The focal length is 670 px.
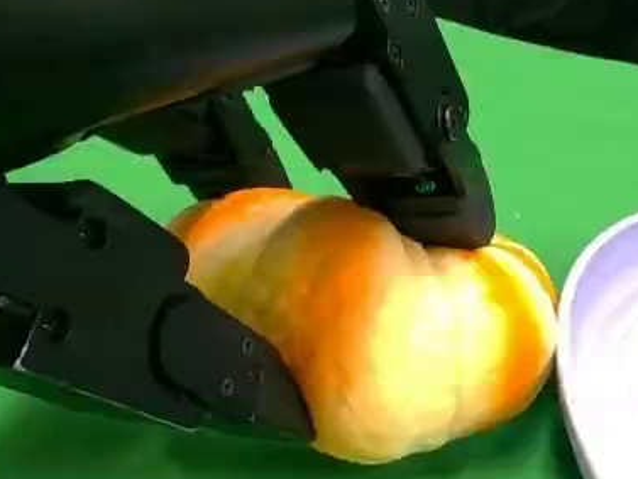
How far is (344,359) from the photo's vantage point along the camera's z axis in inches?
4.93

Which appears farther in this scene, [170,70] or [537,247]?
[537,247]

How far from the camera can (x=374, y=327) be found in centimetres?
12.7

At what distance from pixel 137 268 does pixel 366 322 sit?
47mm

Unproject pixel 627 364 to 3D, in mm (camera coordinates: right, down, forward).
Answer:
(89, 37, 188)

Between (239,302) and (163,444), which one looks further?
(163,444)

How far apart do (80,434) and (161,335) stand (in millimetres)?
80

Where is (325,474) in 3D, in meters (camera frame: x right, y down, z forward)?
(0.002, 0.055, 0.156)

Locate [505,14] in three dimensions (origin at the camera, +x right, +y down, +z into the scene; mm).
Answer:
(216, -263, 754)

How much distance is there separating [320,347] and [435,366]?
0.025m

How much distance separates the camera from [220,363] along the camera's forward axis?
0.108 metres

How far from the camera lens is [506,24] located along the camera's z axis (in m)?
0.760

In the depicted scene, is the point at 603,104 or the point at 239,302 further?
the point at 603,104

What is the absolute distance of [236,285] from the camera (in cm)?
13.8

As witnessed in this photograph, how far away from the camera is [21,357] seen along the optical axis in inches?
3.24

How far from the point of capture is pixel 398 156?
12.0 centimetres

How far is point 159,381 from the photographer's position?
99mm

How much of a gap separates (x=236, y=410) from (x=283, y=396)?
1.5 cm

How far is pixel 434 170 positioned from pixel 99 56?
0.078 m

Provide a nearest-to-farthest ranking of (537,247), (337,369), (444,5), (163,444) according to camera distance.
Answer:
(337,369) → (163,444) → (537,247) → (444,5)

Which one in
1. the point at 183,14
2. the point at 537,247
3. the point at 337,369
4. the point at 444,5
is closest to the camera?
the point at 183,14

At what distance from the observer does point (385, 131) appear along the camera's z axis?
116 mm

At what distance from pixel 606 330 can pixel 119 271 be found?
6.11 inches
